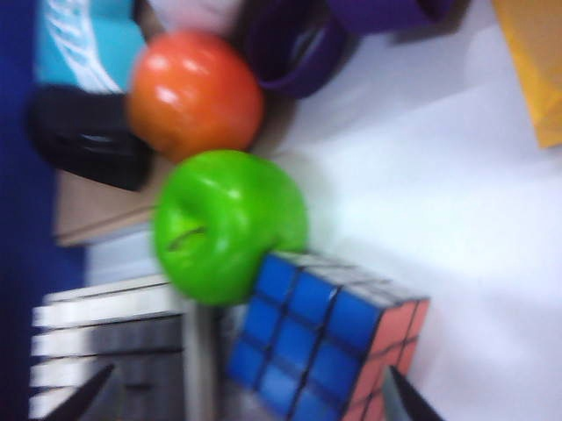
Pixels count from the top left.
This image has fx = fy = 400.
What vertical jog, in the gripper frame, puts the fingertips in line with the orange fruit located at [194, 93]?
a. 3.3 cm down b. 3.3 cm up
b
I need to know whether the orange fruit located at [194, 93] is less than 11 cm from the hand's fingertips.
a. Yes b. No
b
